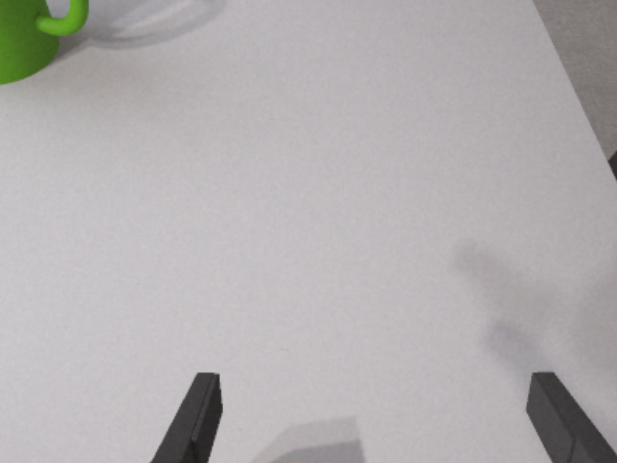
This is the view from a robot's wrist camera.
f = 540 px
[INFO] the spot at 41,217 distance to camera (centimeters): 29
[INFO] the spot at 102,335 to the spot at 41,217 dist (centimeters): 8
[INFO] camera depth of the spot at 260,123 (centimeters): 34
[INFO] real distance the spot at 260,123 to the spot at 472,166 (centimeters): 14
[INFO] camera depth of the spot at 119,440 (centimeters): 23
